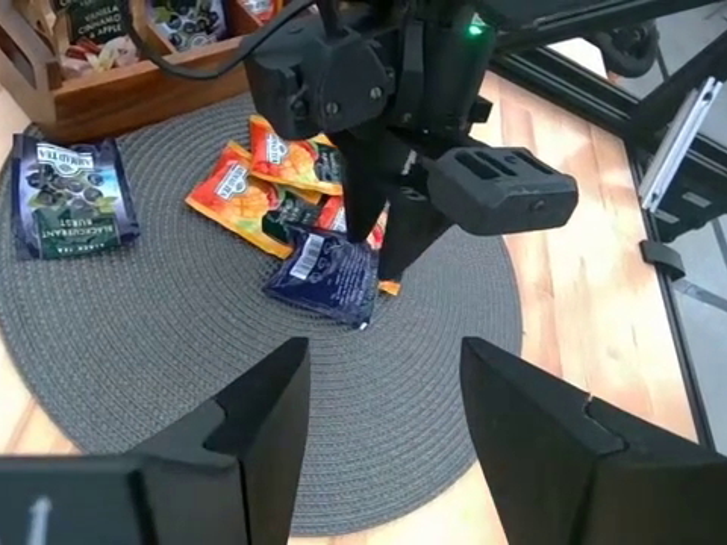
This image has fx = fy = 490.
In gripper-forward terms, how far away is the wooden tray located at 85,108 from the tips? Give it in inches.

7.9 inches

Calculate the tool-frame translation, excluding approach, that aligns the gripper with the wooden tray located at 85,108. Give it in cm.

left: 15.9 centimeters, up: 5.1 centimeters

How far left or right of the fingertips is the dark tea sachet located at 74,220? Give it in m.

left: 0.164 meters

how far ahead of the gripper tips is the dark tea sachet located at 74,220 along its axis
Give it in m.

0.176 meters

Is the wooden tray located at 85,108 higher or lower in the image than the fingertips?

higher

